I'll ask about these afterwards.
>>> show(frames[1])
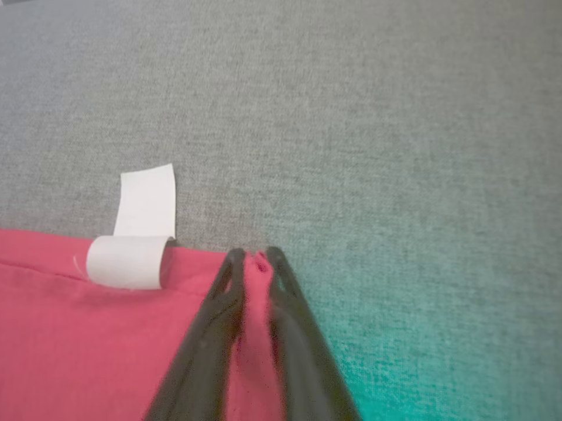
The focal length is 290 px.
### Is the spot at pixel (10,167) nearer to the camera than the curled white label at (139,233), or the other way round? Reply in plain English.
Looks like the curled white label at (139,233).

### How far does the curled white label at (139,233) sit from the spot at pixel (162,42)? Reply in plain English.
It comes to 118 mm.

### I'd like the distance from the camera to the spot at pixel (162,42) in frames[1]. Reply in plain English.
Roughly 164 mm from the viewpoint.

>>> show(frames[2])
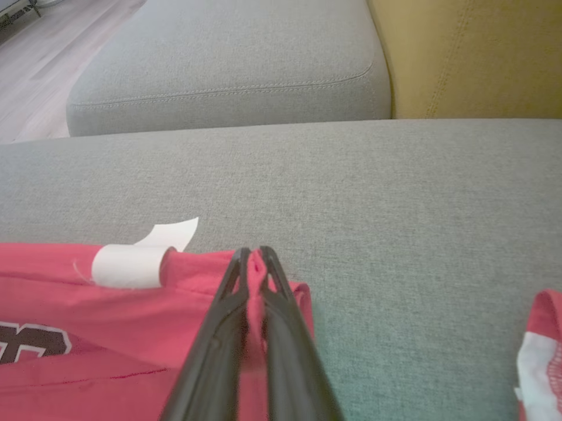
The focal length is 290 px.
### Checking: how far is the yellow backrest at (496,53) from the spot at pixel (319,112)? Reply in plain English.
Roughly 202 mm.

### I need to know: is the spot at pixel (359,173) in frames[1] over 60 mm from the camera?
Yes

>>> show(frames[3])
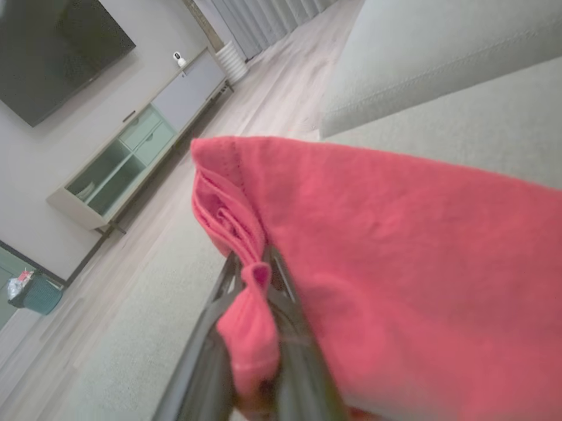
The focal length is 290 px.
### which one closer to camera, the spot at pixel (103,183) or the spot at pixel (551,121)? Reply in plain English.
The spot at pixel (551,121) is nearer.

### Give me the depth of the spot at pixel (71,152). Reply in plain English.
Somewhere near 2087 mm.

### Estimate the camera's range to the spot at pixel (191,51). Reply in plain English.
Looks like 3135 mm.

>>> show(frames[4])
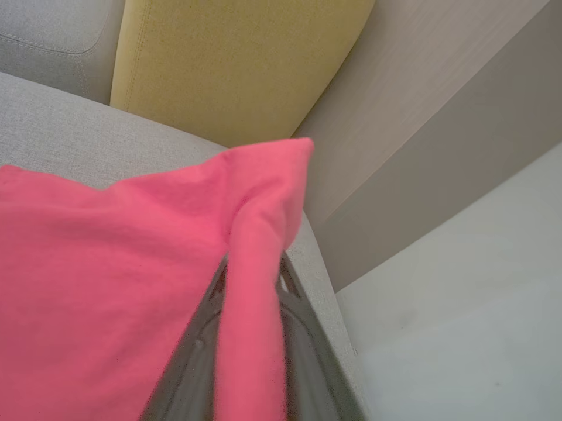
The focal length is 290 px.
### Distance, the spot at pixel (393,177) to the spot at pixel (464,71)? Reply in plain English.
About 133 mm apart.

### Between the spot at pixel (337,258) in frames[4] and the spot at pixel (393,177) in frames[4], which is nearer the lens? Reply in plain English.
The spot at pixel (393,177) in frames[4].

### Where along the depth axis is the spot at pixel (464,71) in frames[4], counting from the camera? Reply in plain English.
Looks like 328 mm.

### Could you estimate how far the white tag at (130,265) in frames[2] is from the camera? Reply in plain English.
Roughly 94 mm from the viewpoint.

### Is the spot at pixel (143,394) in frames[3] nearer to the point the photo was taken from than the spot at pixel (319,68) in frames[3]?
Yes

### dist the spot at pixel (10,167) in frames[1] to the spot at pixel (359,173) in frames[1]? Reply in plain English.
~167 mm

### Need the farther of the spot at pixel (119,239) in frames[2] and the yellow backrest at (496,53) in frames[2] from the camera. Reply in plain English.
My answer is the yellow backrest at (496,53) in frames[2].

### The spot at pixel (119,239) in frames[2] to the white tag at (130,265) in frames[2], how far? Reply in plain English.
Estimated: 128 mm.

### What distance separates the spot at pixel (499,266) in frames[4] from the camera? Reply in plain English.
Roughly 339 mm from the viewpoint.

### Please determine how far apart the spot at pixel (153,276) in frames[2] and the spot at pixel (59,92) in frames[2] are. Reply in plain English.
1647 mm or so.

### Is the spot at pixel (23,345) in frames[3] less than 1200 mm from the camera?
No

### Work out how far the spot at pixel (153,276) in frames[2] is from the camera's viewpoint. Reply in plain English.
I'd say 94 mm.

